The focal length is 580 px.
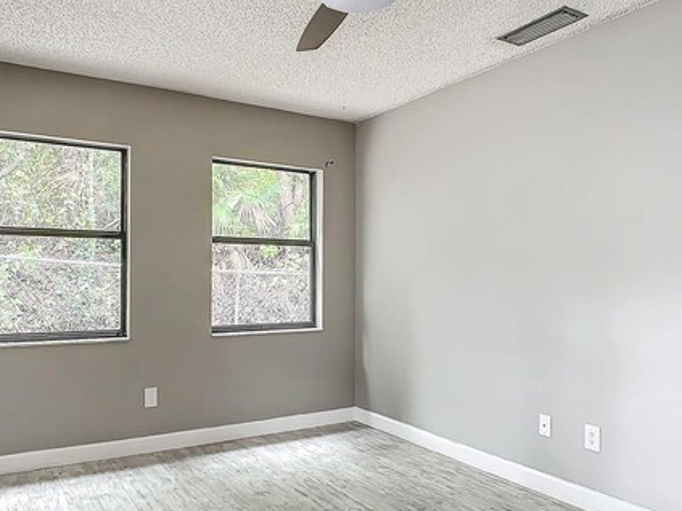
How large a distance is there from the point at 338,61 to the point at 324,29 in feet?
3.32

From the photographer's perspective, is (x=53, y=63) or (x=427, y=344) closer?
(x=53, y=63)

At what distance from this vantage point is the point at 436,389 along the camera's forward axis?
3.99 m

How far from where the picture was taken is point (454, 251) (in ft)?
12.8

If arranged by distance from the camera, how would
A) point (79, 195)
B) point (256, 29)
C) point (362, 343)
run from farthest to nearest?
point (362, 343)
point (79, 195)
point (256, 29)

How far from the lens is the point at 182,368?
157 inches

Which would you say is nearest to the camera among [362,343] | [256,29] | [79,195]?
[256,29]

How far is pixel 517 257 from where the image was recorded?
3461 millimetres

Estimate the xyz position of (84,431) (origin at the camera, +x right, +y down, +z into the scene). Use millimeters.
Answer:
(-1650, 1133, 3605)

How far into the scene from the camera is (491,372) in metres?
3.59

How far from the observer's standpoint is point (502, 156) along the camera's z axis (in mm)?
3560

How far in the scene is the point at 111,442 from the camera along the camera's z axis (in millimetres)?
3687

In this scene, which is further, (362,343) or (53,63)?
(362,343)

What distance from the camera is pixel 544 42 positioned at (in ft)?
10.6

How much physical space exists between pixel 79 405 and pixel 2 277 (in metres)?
0.94

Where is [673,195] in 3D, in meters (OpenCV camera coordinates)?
(1.51, -0.27, 2.73)

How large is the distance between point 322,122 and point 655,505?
11.1ft

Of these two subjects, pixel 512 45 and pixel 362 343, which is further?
pixel 362 343

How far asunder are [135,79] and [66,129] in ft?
1.81

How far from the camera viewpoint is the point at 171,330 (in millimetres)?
3942

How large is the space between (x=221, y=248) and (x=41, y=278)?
1.24 m

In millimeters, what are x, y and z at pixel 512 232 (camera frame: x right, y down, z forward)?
(1016, -135, 3496)

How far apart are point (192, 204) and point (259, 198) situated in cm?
59
